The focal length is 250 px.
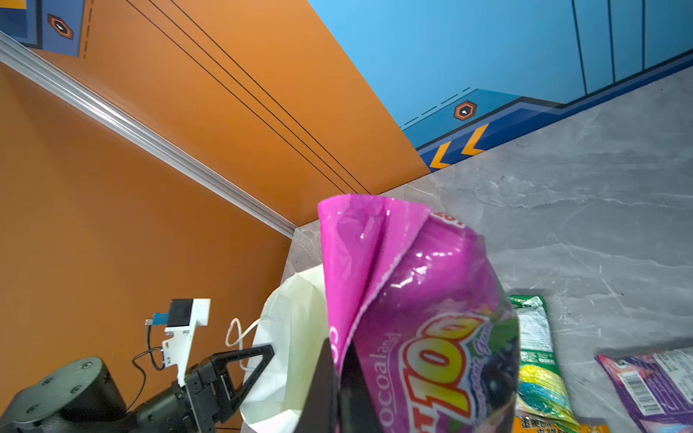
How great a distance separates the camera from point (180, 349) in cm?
29.7

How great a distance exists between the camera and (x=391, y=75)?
505 millimetres

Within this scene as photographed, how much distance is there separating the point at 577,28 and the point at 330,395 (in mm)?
608

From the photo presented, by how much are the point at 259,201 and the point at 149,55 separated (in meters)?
0.512

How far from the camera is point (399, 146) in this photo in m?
0.644

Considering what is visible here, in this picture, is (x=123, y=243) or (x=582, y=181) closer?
(x=582, y=181)

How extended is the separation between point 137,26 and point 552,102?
0.867 meters

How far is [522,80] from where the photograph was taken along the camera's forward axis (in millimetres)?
479

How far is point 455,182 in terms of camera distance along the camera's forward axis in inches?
23.94

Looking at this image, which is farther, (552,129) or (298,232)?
(298,232)

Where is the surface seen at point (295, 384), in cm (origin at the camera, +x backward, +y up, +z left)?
(-35.6, -22.3, 7.4)

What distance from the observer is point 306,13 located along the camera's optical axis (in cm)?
43.5

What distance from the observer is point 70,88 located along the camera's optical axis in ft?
1.969

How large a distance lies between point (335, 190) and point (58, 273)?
0.705 m

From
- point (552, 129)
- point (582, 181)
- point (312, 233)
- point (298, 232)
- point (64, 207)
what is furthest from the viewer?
point (298, 232)

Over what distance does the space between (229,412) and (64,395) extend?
0.496 ft

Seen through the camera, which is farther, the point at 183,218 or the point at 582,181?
the point at 183,218

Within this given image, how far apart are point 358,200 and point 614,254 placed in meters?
0.471

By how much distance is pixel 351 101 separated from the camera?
562 mm

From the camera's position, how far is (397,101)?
548 millimetres

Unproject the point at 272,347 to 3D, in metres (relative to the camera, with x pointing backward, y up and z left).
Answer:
(-0.352, -0.174, 0.106)

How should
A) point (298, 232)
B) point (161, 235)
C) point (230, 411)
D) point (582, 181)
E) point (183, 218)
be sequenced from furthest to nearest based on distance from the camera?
point (298, 232), point (183, 218), point (161, 235), point (582, 181), point (230, 411)

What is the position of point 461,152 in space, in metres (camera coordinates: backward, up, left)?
(-0.631, 0.152, -0.289)
